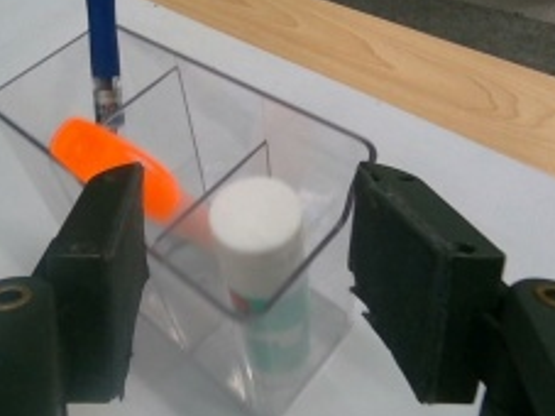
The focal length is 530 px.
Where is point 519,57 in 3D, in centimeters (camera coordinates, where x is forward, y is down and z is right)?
(131.7, -35.6, 56.1)

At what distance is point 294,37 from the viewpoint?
38.8cm

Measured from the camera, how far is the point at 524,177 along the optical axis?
27.4 centimetres

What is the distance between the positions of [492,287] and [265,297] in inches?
3.19

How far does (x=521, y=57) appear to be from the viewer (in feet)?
4.320

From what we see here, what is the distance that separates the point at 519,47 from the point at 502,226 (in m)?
1.244

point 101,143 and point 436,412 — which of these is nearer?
point 101,143

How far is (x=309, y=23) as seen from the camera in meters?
0.398

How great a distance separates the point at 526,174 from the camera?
27.5cm

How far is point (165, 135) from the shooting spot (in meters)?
0.203

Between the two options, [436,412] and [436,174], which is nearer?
[436,412]

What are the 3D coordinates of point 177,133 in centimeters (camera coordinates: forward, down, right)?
(20.7, -3.0, -4.0)

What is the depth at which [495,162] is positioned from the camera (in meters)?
0.280

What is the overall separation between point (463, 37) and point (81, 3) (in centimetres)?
118.1

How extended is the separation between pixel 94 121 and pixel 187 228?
3.01 inches

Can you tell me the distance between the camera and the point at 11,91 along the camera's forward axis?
7.15 inches

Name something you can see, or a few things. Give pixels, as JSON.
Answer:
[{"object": "orange marker", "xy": [113, 162]}, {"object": "clear organizer", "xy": [321, 157]}, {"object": "white-capped tube", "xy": [260, 250]}]

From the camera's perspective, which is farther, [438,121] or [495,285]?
[438,121]
